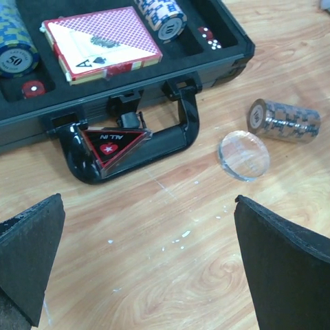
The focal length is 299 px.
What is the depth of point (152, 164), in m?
0.298
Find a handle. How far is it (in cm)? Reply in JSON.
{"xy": [158, 146], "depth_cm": 28.1}
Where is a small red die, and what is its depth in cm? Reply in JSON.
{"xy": [33, 88], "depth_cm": 24.7}
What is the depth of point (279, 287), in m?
0.099
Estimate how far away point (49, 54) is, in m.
0.258
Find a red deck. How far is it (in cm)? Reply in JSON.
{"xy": [102, 42], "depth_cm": 26.6}
